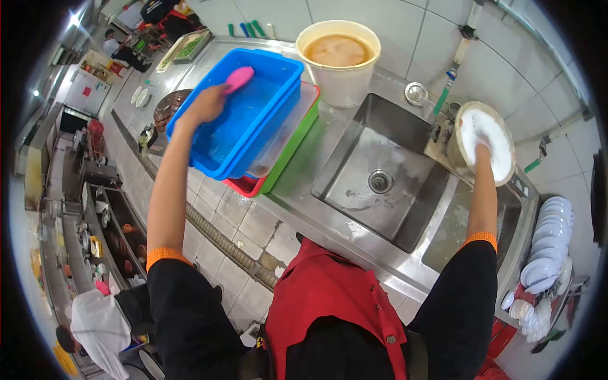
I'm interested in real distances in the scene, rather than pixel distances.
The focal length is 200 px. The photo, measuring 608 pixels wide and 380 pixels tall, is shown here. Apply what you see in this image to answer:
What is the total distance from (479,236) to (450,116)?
0.511 meters

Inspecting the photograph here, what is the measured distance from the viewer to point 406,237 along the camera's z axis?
2.573ft

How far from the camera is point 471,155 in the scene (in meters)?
0.384

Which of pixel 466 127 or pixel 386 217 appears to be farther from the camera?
pixel 386 217

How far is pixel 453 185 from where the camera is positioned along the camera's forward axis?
54.5 centimetres

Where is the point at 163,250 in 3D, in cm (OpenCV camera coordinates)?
(-22.0, 8.0, 22.8)

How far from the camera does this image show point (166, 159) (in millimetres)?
259

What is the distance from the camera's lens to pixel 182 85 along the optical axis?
84.9cm

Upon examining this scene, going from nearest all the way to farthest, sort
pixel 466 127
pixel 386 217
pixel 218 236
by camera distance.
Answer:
1. pixel 466 127
2. pixel 386 217
3. pixel 218 236

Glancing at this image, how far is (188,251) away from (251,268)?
2.550ft

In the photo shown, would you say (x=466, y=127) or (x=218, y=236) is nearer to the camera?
(x=466, y=127)

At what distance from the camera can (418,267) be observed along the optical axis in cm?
54.6

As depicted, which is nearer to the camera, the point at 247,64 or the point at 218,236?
the point at 247,64

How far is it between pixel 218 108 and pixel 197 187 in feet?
5.533

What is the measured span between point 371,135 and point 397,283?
2.305 feet

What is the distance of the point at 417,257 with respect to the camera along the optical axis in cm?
55.5

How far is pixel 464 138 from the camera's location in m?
0.387

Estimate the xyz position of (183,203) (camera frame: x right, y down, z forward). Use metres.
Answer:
(-0.216, 0.009, 0.286)

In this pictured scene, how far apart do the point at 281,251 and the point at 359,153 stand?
3.243 ft

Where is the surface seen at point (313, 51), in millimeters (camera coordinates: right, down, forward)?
(15, -445, 472)

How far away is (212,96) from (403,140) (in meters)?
0.885

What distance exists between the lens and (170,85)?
852 mm

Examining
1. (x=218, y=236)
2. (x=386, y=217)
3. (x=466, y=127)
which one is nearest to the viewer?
(x=466, y=127)
